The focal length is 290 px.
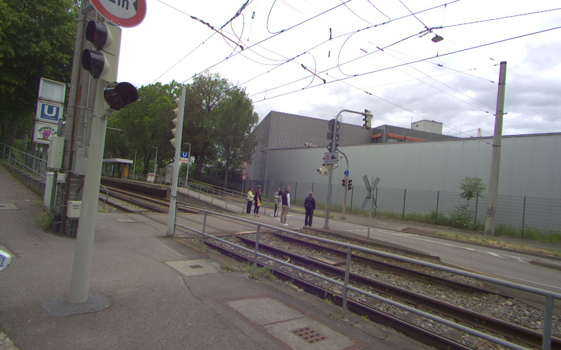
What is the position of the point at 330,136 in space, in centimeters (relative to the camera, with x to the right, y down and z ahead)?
(751, -696, 4444)

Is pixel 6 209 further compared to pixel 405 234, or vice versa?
pixel 405 234

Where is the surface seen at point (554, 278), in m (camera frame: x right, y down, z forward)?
(7.69, 2.59, 8.13)

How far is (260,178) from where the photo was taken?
4506 centimetres

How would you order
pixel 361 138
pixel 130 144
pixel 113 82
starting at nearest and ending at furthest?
pixel 113 82 < pixel 361 138 < pixel 130 144

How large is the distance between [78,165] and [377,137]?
43844 millimetres

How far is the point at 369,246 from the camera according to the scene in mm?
10285

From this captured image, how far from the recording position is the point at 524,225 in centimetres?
2025

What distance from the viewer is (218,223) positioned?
11.9m

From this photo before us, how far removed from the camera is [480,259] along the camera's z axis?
1017cm

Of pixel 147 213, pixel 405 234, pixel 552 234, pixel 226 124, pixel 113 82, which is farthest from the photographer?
pixel 226 124

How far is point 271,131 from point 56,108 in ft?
105

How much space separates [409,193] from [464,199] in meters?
4.45

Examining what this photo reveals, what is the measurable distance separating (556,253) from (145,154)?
6431 cm

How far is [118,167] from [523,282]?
50548 millimetres

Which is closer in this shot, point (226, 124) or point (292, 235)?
point (292, 235)

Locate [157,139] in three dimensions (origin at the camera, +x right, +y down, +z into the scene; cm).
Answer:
(-2135, -712, 4966)

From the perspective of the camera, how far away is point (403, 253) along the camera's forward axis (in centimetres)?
946

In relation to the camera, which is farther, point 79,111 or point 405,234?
point 405,234

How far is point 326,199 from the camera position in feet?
110

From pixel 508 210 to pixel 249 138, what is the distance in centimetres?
2551

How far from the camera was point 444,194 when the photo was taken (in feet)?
79.7

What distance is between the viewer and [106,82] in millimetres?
3036
